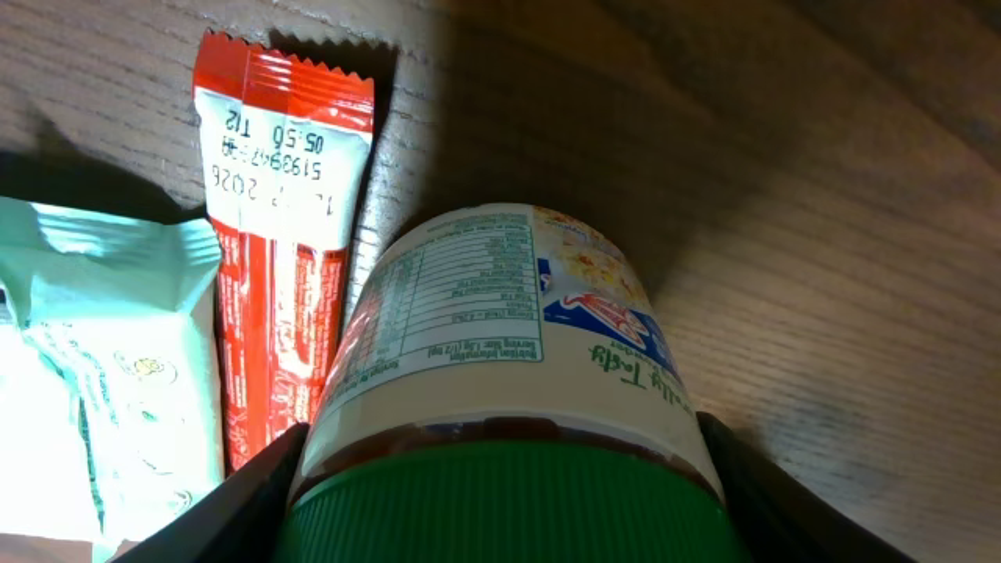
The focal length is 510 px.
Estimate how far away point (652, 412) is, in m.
0.071
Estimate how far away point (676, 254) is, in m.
0.116
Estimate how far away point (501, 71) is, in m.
0.094
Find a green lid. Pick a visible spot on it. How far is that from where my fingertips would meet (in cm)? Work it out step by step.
Where the fingertips would meet: pixel (494, 465), depth ≈ 9.5 cm
Green lid: pixel (485, 501), depth ≈ 5.5 cm
Ahead = object depth − fingertip depth = 5.5 − 9.5 = -4.0 cm
Right of the fingertips ≈ -0.1 cm
Down from the fingertips ≈ -1.1 cm
Straight-line distance = √(ahead² + right² + down²) = √((-4.0)² + (-0.1)² + (-1.1)²) = 4.1 cm
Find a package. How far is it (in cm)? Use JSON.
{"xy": [283, 108], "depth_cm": 9.0}
